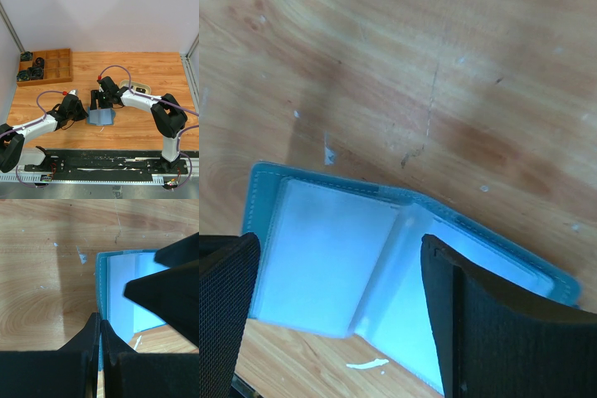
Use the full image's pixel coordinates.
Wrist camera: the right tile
[INFO] measured depth of the open card holder at (325, 257) (mm): 178
[INFO] the surface at (561, 224) range from camera (mm): 161
[INFO] the surface at (556, 271) to the open card holder at (325, 257) dist (mm): 107
[INFO] the surface at (384, 261) camera depth (mm): 185
[INFO] sensor-to-surface at (566, 158) distance (mm): 151
[INFO] the surface at (528, 169)–the surface at (593, 203) distance (mm): 28
[INFO] the surface at (457, 223) distance from viewpoint (mm): 174
[INFO] Distance (the surface at (566, 158), the surface at (384, 261)) (mm): 95
